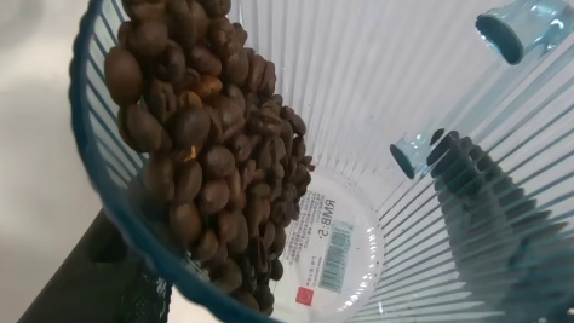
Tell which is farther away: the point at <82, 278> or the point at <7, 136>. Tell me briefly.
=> The point at <7, 136>, by depth.
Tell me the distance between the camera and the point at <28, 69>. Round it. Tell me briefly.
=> 0.19m.
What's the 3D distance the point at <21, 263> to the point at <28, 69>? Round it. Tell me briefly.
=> Just about 0.10m.
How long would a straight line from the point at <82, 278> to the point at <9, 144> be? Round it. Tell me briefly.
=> 0.15m
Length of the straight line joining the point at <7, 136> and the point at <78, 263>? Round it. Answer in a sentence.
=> The distance is about 0.15m.
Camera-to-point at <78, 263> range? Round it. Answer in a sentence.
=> It's about 0.08m away.
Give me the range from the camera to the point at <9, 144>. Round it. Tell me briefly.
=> 0.19m.
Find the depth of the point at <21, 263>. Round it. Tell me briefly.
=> Depth: 0.19m.
